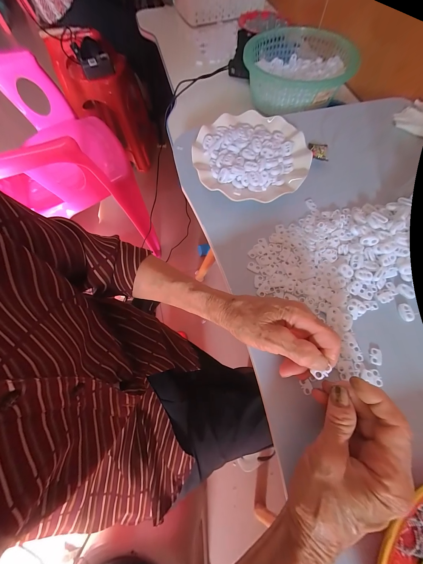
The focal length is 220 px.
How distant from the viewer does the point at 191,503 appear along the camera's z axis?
1.995 ft

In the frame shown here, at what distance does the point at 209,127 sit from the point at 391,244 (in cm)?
32.4

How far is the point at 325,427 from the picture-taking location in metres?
0.183

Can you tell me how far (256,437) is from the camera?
14.17 inches

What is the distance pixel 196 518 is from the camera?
1.957ft

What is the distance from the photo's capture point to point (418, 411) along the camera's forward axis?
0.232m

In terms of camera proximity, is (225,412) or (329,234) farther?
(225,412)

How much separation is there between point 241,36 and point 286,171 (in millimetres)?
513

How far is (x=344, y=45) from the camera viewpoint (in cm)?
42.4

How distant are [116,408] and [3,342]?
0.515ft

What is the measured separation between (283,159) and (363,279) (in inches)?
8.34

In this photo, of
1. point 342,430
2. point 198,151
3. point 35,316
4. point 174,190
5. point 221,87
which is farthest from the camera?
point 174,190

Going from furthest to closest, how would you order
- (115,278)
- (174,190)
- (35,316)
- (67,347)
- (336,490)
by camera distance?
(174,190) > (115,278) > (67,347) > (35,316) > (336,490)

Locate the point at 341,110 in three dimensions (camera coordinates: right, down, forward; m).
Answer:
(0.229, -0.304, 0.382)

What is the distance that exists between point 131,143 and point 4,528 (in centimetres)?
169.5

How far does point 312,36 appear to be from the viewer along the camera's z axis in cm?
48.8

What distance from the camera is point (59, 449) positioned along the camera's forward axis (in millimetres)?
217

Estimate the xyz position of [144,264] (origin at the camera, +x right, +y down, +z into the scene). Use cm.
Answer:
(-8.7, -2.3, 28.3)

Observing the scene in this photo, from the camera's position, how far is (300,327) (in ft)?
0.666

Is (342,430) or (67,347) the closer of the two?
(342,430)

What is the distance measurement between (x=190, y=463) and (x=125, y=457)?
95 mm

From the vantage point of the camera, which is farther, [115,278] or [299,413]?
[115,278]

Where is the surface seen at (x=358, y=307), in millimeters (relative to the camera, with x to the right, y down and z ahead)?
(183, 32, 269)
